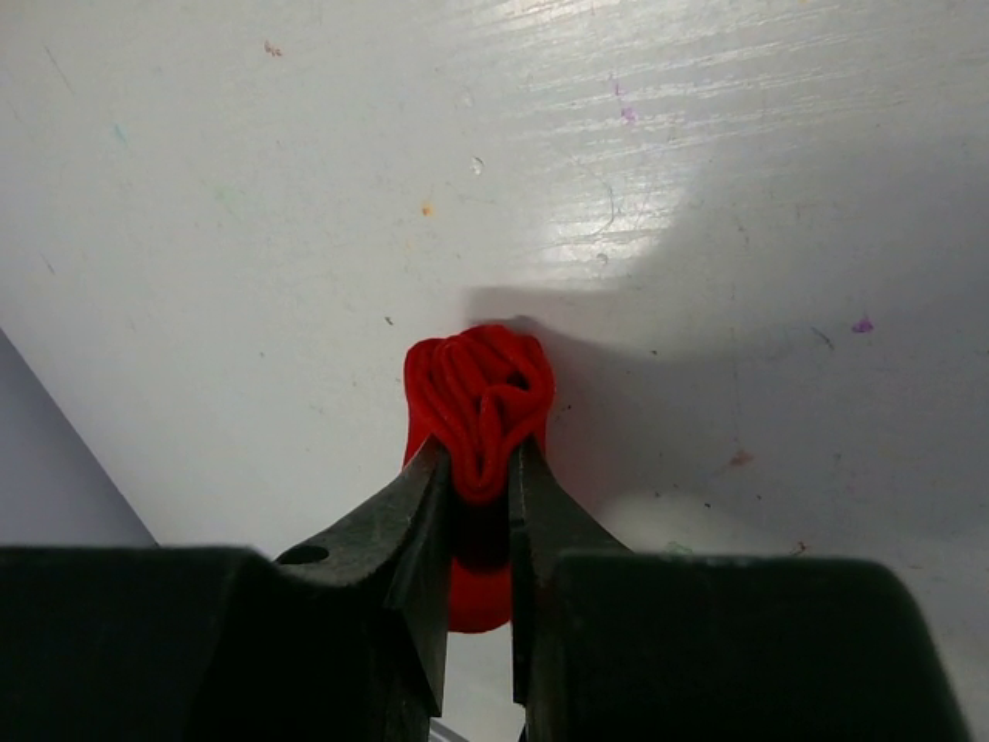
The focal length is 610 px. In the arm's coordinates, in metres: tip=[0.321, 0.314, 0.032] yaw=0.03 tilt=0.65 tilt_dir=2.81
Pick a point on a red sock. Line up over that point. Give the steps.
Red sock: at (479, 385)
Going straight down, the gripper lands at: (531, 398)
Error right in the image ≈ 0.000 m
Error up in the image ≈ 0.019 m
Image right, in the arm's axes = (cos(yaw), sin(yaw)) = (cos(0.03), sin(0.03)) = (1.000, 0.030)
Image up, in the arm's axes = (-sin(yaw), cos(yaw)) = (-0.030, 1.000)
Move = error right * image right + error up * image up = 0.000 * (1.000, 0.030) + 0.019 * (-0.030, 1.000) = (-0.001, 0.019) m
Target = tip + move = (0.321, 0.314) + (-0.001, 0.019) = (0.320, 0.333) m
Length of the move = sqrt((-0.001)^2 + 0.019^2) = 0.019 m
Already lined up (within 0.02 m)? 0.019 < 0.02, so yes
